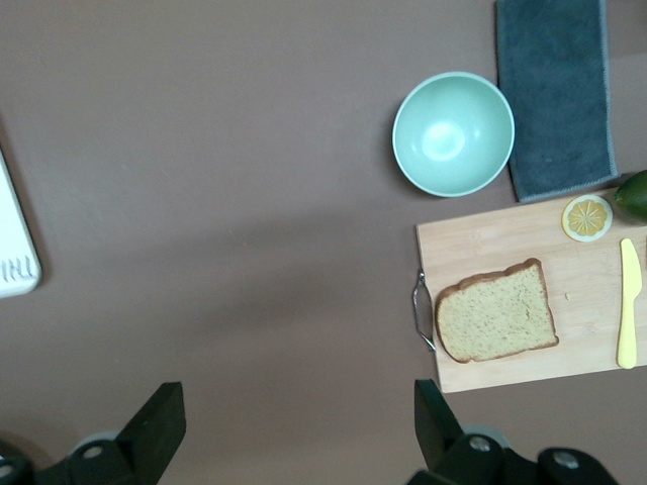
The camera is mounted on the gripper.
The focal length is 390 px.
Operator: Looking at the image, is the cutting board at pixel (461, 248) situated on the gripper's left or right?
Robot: Right for the cutting board at pixel (461, 248).
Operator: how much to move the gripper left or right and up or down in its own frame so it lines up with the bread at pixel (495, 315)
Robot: Go 22.9 cm right and 6.9 cm down.
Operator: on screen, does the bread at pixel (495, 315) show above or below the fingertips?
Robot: In the photo, the bread at pixel (495, 315) is above the fingertips.
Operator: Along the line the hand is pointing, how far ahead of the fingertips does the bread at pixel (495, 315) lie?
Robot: Something like 32.1 cm.
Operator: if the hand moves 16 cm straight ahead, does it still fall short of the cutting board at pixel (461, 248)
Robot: Yes
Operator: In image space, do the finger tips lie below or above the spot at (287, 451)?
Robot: The finger tips appear above the spot at (287, 451) in the image.
